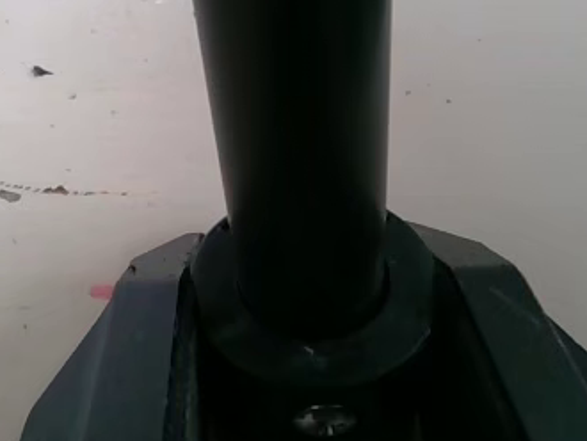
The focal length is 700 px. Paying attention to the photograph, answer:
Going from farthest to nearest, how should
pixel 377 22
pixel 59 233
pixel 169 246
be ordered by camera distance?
1. pixel 59 233
2. pixel 169 246
3. pixel 377 22

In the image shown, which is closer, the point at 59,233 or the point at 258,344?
the point at 258,344

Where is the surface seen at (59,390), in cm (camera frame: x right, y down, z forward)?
(-2.2, 1.6, 6.4)

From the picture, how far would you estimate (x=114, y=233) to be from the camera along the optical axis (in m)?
0.110

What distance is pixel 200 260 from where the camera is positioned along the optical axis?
3.12 inches

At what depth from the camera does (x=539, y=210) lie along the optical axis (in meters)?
0.120

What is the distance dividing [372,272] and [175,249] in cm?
2.4

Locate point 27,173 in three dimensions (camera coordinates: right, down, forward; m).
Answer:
(-0.046, -0.008, 0.118)

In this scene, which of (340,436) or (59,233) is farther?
(59,233)

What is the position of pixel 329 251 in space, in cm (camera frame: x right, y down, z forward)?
(0.3, 0.3, 6.8)

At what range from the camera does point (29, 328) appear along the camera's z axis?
9.8cm

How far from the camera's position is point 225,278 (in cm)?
7.7

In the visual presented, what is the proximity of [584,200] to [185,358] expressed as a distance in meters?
0.083

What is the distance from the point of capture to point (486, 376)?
0.218ft

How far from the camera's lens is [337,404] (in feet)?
0.235

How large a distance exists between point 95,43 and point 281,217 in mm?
95

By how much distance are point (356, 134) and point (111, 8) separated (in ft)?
0.357

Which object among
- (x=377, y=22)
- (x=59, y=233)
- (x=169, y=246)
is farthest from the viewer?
(x=59, y=233)

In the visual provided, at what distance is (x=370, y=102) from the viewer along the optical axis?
2.44 inches

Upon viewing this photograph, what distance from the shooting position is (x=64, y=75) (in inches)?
5.35
